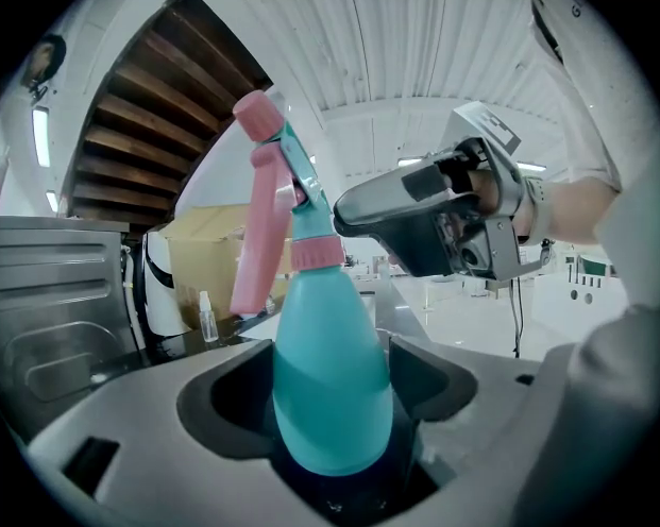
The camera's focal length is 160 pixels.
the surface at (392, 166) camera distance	2934 mm
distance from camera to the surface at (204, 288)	486 mm
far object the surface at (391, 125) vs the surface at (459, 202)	the surface at (391, 125)
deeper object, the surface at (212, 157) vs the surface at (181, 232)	the surface at (212, 157)
